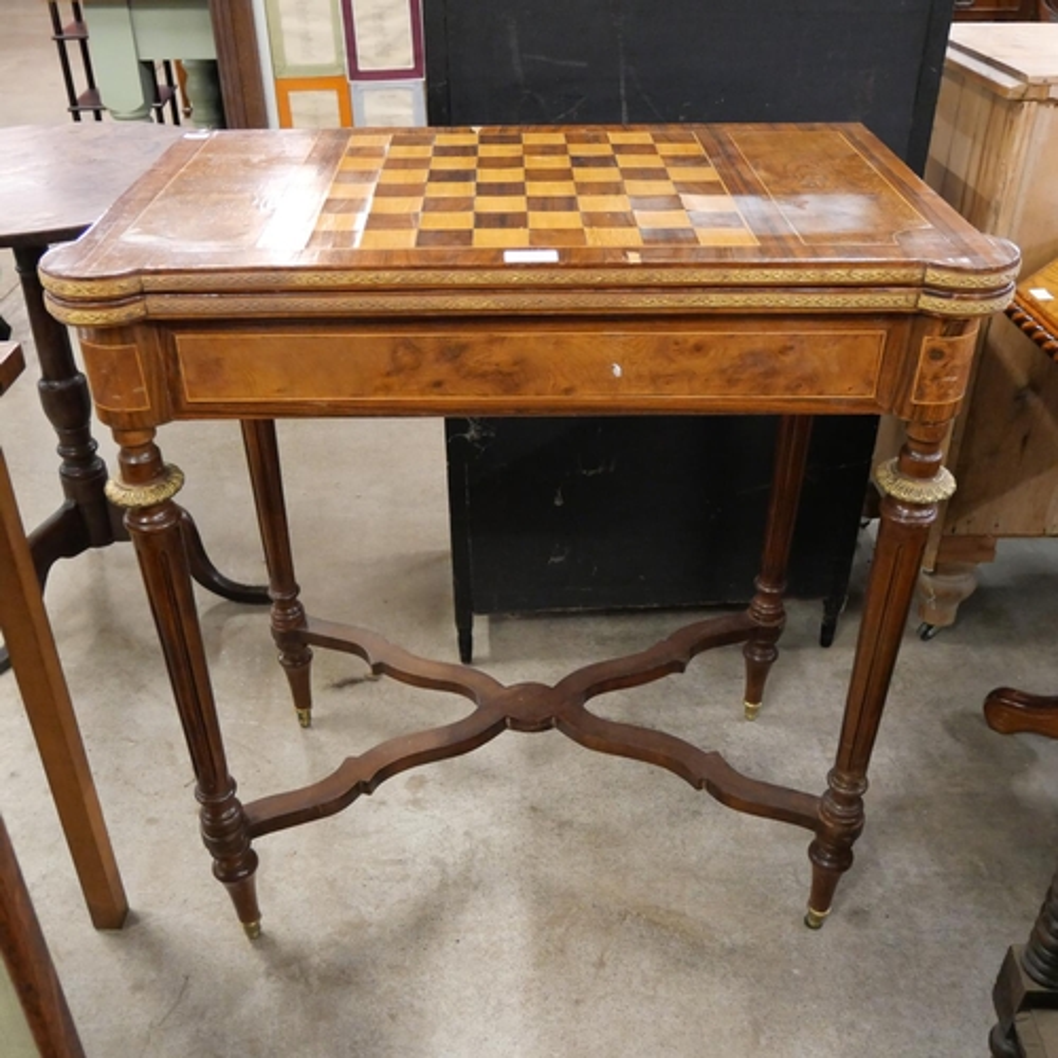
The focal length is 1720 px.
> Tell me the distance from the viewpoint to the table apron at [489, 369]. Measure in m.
1.481
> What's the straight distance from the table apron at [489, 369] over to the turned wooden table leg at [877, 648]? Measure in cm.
48.4
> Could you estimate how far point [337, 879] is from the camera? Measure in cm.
194.5
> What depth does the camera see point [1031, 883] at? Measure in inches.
76.5
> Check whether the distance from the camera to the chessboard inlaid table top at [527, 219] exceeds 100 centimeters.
yes
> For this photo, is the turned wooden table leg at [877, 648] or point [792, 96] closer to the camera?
turned wooden table leg at [877, 648]
